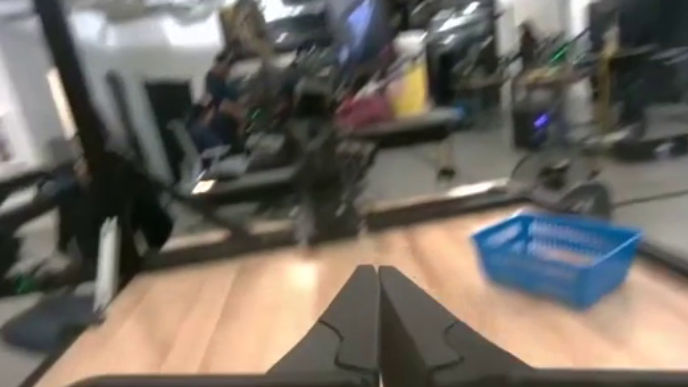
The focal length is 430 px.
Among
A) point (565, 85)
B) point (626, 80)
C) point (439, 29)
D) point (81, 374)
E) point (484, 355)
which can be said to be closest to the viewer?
point (484, 355)

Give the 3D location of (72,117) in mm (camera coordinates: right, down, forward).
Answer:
(-431, -121, 674)

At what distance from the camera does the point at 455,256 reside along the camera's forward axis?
619 mm

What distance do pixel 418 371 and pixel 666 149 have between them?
498.0cm

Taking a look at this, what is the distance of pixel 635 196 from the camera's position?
319.5cm

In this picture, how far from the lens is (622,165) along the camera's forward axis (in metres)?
4.078

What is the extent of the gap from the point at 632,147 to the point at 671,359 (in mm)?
4542

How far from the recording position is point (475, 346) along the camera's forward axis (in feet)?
0.214

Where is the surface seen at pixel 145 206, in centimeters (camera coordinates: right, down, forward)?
(-37.0, 2.4, 79.0)

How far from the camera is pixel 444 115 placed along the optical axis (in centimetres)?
109.4

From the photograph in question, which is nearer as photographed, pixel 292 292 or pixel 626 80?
pixel 292 292

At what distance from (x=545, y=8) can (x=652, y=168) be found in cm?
241.8

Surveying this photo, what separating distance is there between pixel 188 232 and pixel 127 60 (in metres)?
4.486

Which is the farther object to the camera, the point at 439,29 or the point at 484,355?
the point at 439,29

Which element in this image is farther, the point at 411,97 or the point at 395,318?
the point at 411,97

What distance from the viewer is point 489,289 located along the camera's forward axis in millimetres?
510

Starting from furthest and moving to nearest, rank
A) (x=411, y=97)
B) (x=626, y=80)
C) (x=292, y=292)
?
(x=626, y=80)
(x=411, y=97)
(x=292, y=292)

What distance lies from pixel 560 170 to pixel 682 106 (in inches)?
127.97

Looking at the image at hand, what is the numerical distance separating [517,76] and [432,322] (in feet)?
19.502

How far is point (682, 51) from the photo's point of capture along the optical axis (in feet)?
15.570

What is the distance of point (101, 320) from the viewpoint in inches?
23.27

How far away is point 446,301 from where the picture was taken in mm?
498

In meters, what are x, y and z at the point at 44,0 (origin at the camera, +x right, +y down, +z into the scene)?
(-0.446, -0.287, 0.637)
